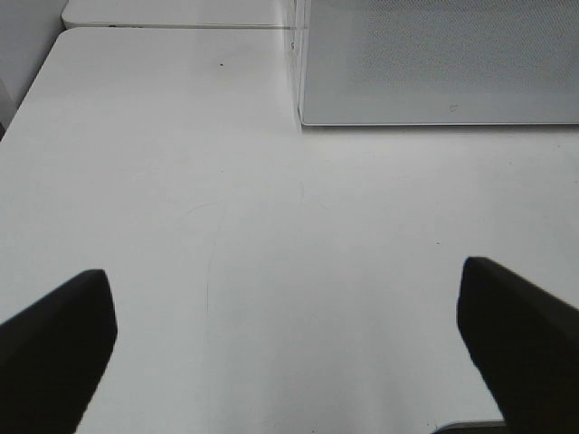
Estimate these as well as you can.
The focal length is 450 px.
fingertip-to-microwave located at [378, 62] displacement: 4 inches to the right, 1 inch up, 15 inches forward
